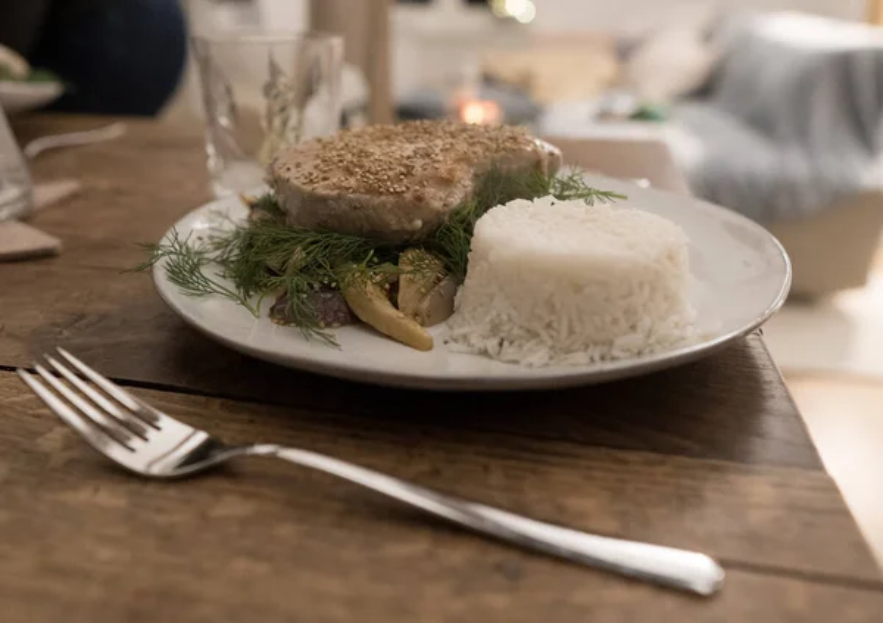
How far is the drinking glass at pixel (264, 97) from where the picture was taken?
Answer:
68.0 centimetres
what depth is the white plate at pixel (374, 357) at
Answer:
44.6 centimetres
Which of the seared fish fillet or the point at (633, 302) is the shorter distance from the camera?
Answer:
The point at (633, 302)
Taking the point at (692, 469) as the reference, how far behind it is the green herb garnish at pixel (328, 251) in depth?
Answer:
9.1 centimetres
